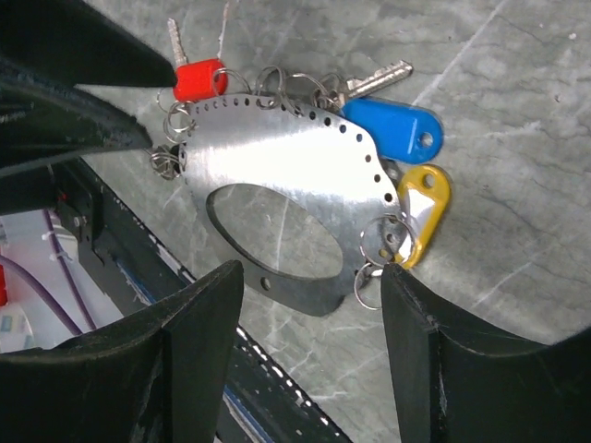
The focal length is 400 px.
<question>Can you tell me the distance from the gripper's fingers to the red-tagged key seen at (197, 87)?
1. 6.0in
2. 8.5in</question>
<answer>1</answer>
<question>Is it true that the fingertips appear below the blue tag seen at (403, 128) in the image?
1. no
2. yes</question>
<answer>2</answer>
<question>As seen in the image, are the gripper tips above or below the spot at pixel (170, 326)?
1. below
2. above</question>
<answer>2</answer>
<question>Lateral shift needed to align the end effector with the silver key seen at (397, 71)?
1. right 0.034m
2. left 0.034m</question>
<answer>1</answer>
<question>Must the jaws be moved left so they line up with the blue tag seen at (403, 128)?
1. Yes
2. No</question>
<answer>2</answer>
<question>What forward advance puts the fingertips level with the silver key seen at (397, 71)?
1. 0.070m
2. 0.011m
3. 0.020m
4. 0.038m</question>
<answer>1</answer>
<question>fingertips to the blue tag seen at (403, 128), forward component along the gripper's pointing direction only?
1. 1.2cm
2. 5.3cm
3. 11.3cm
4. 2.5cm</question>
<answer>2</answer>
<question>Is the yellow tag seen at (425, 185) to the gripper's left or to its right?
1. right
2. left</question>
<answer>1</answer>
